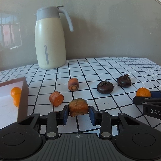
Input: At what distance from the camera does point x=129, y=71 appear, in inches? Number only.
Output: 14
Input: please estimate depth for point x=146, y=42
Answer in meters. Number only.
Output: 0.51
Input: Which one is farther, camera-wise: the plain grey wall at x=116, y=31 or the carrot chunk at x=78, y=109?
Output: plain grey wall
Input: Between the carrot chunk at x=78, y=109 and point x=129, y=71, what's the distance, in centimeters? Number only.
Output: 31
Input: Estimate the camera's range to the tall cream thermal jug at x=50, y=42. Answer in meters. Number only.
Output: 0.32
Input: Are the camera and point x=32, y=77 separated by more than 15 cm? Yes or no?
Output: yes
